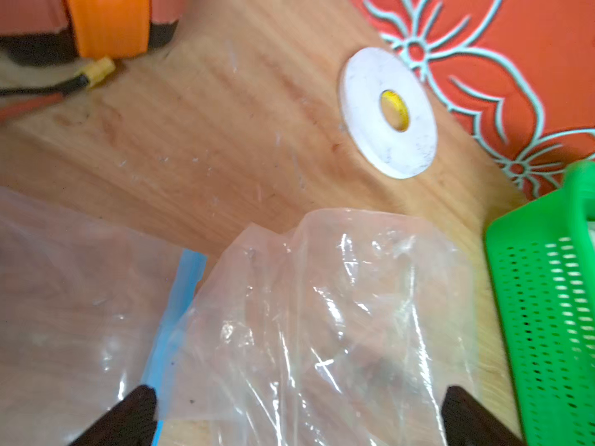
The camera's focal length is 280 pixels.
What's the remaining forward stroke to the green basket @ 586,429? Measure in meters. It's 0.083 meters.
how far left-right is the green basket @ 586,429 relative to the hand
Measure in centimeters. For the green basket @ 586,429: 24.3 centimeters to the right.
